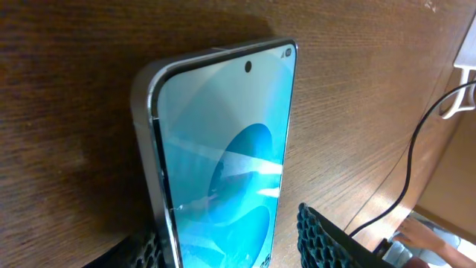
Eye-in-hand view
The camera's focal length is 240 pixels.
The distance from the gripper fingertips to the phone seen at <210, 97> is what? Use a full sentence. The phone seen at <210, 97> lies roughly 52 mm from the fingertips.
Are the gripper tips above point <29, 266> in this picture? Yes.
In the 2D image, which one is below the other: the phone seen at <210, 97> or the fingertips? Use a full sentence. The fingertips appear below the phone seen at <210, 97> in the 2D image.
